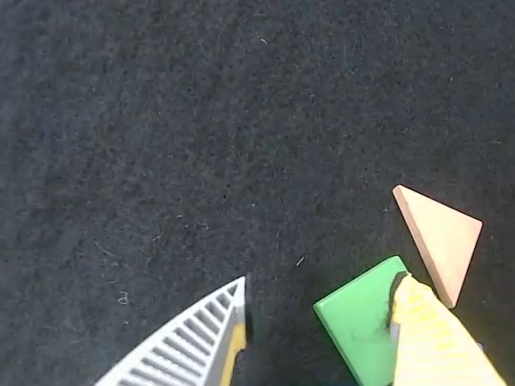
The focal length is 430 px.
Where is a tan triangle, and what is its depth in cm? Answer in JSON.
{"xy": [442, 240], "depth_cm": 16.4}
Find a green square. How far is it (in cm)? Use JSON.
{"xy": [354, 330], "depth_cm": 14.4}
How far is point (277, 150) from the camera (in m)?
0.169
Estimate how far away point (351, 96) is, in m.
0.176
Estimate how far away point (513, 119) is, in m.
0.179
